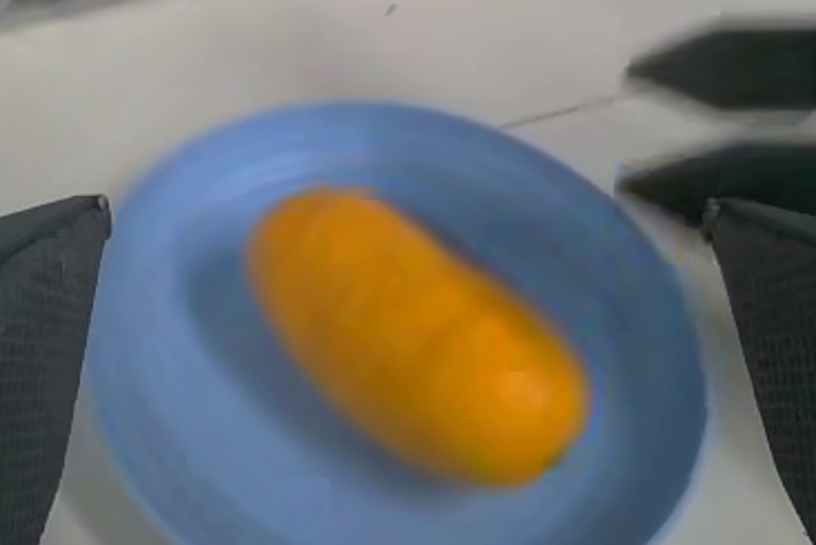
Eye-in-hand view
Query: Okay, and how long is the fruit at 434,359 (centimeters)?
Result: Maybe 10.7 centimeters.
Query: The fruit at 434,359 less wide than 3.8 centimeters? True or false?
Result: False.
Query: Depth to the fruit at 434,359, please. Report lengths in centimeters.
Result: It's about 22.5 centimeters away.
